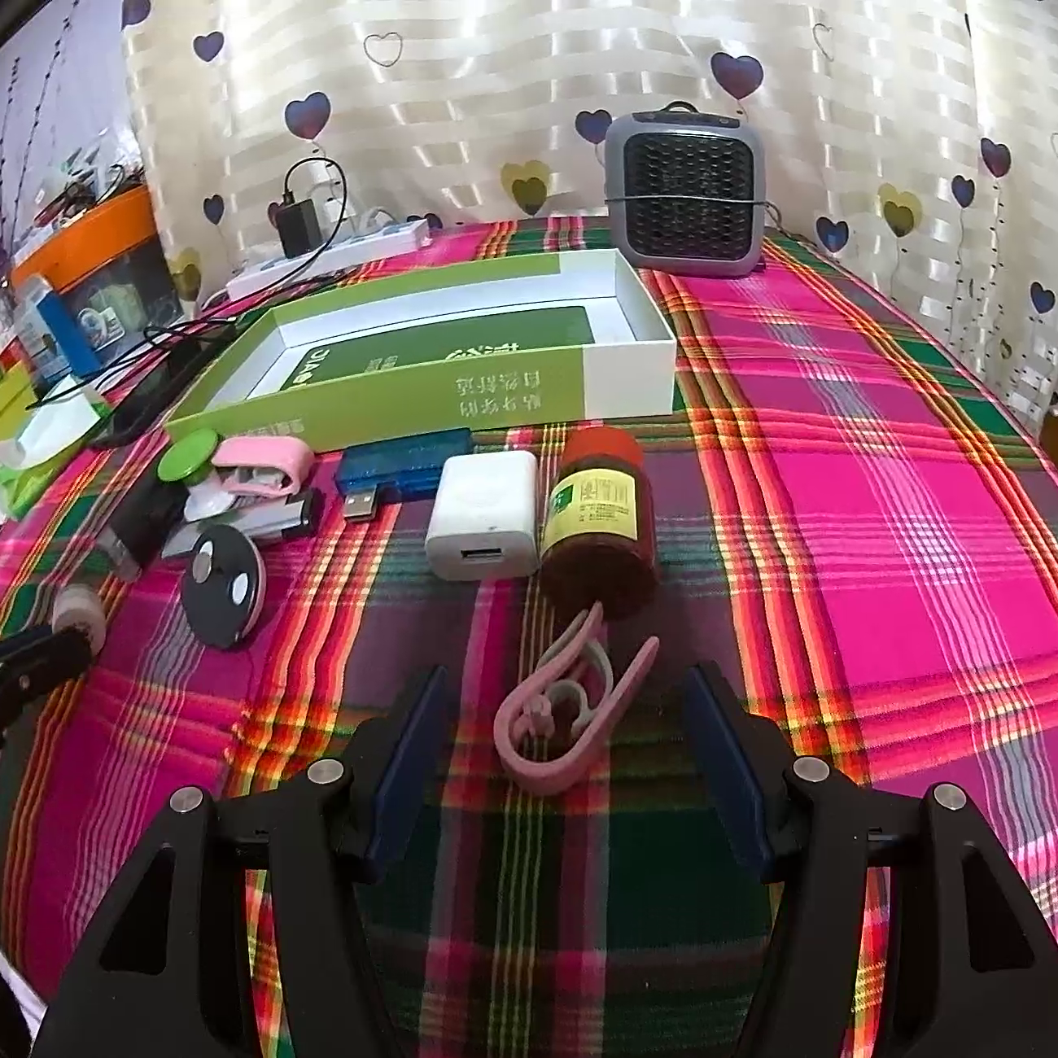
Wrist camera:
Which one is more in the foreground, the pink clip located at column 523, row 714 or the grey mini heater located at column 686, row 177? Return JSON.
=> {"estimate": "pink clip"}
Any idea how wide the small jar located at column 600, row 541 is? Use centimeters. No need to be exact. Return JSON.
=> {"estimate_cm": 3}
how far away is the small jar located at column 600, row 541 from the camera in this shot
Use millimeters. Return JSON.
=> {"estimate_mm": 123}
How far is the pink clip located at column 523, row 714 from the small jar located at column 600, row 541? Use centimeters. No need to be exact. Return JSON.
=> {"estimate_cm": 5}
